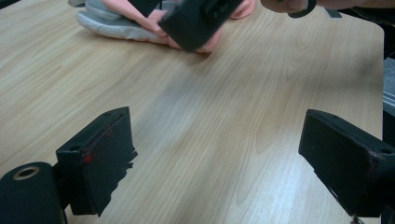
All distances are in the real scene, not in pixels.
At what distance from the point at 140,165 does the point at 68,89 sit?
14.4cm

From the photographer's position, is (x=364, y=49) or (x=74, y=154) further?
(x=364, y=49)

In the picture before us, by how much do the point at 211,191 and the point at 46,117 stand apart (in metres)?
0.20

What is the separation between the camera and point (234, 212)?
0.19m

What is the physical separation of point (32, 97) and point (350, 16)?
55.3cm

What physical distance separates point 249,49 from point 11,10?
0.41 m

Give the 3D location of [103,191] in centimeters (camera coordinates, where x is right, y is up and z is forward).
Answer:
(-3.4, -2.8, 7.2)

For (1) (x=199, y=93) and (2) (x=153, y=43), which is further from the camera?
(2) (x=153, y=43)

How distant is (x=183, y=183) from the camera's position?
7.84 inches

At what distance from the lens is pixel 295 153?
22.4 cm

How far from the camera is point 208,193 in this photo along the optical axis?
195mm

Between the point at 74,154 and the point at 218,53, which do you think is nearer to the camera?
the point at 74,154

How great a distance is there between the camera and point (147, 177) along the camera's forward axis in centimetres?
20.0

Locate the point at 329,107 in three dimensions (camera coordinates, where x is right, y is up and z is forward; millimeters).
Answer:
(173, 6, 264)

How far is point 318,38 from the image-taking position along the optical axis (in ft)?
1.14

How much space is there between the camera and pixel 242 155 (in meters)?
0.22

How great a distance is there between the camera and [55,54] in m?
0.29
